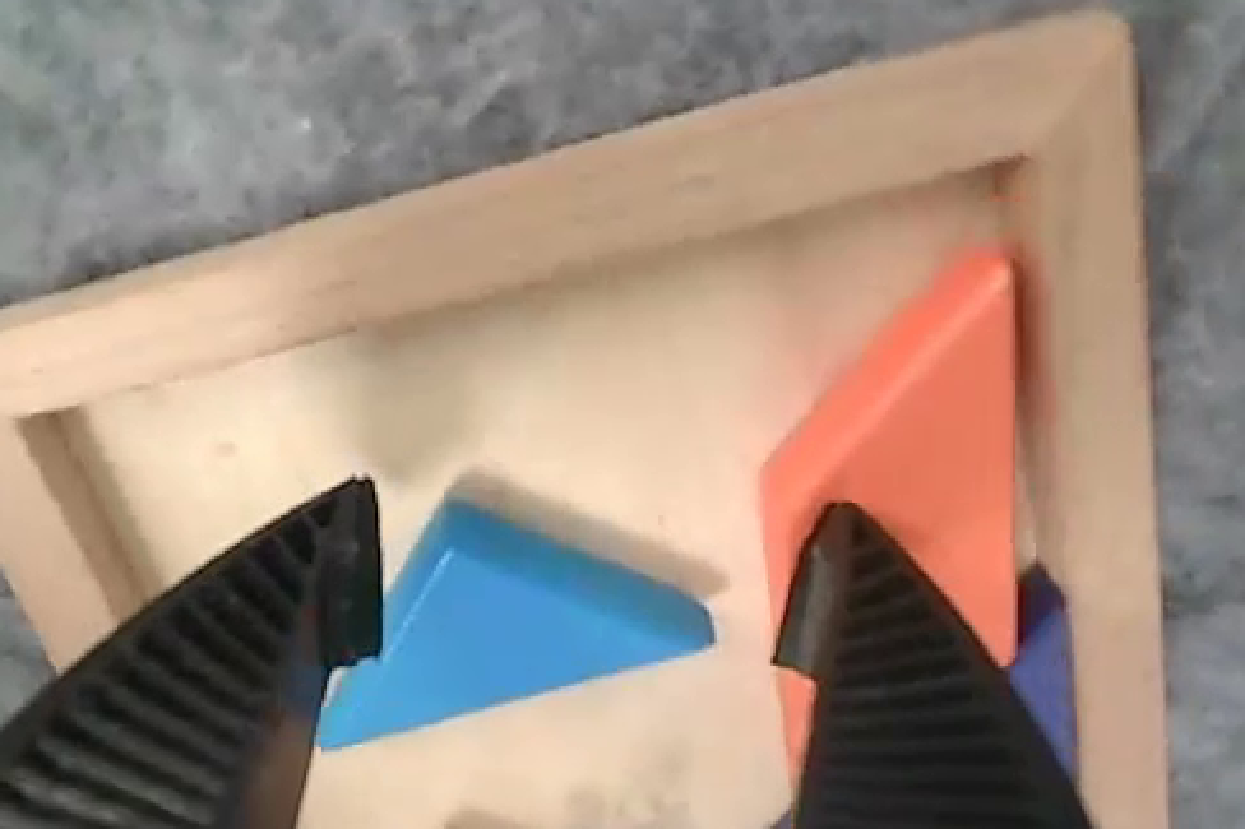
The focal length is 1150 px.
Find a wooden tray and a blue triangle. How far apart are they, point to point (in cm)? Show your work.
Wooden tray: pixel (577, 337), depth ≈ 12.0 cm
Blue triangle: pixel (498, 613), depth ≈ 12.5 cm
Offset in the image plane ≈ 3.1 cm
Depth offset = 12.5 - 12.0 = 0.5 cm
Straight-line distance = √(offset in the image plane² + depth offset²) = √(3.1² + 0.5²) = 3.1 cm
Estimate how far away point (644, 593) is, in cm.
13.0
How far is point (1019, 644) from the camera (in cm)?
12.7
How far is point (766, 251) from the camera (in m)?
0.115
